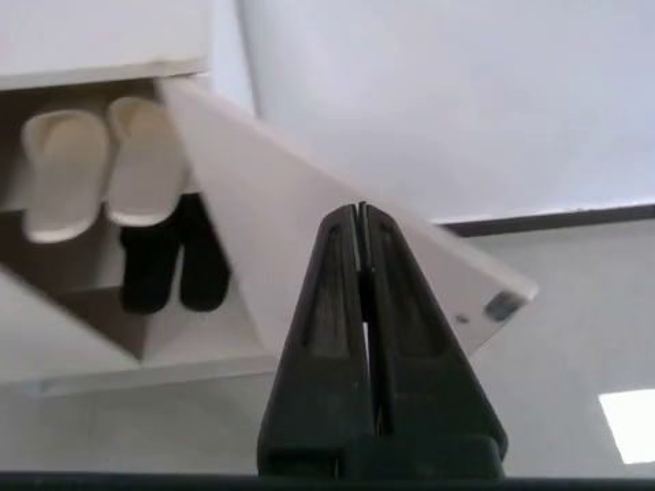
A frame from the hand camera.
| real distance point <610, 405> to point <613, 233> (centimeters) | 42.2 |
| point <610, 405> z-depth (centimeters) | 92.0 |
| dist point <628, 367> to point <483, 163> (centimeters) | 54.9 |
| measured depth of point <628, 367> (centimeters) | 95.5 |
